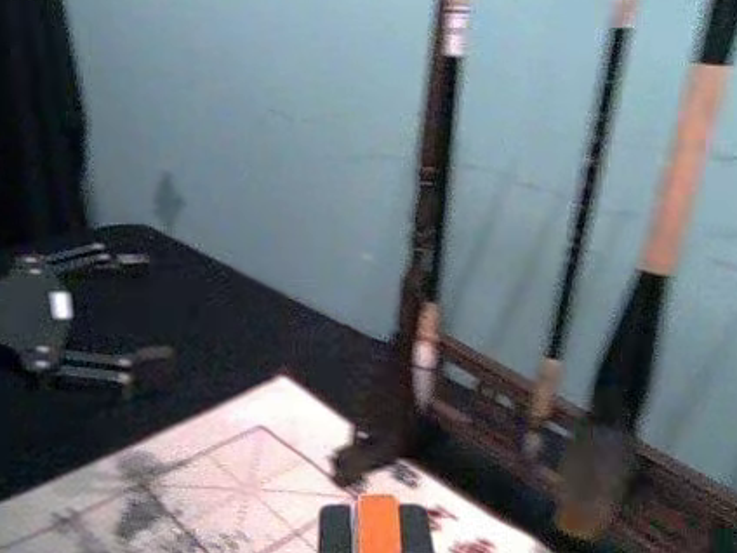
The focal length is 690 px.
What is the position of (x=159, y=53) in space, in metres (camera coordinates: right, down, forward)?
(-0.234, -0.249, 0.764)

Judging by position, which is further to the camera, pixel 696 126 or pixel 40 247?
pixel 40 247

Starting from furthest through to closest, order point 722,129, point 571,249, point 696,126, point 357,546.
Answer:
point 722,129, point 571,249, point 696,126, point 357,546

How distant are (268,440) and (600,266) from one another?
0.258 m

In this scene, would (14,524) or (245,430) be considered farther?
(245,430)

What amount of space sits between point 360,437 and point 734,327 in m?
0.235

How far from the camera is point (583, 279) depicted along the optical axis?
18.58 inches

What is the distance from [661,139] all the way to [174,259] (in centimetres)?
53.6

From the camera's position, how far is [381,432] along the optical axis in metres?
0.449

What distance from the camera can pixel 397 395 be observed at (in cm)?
44.4

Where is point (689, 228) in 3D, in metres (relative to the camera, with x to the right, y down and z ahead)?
(0.191, -0.028, 0.416)

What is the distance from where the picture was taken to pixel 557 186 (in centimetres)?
47.1

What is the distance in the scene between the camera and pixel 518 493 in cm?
44.4

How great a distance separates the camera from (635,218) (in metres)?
0.437

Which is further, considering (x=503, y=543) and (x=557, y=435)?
(x=557, y=435)

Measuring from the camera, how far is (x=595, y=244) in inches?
18.11

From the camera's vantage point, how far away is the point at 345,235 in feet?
2.056

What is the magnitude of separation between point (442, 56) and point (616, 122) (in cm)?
14.8

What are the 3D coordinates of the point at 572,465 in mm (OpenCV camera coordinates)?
(96, 89, 323)

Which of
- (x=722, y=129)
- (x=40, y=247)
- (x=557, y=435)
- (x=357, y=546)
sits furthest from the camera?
(x=40, y=247)

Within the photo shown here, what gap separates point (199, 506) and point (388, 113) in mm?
331

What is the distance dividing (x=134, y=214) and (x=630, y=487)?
0.733 meters

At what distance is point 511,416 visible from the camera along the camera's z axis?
0.387m
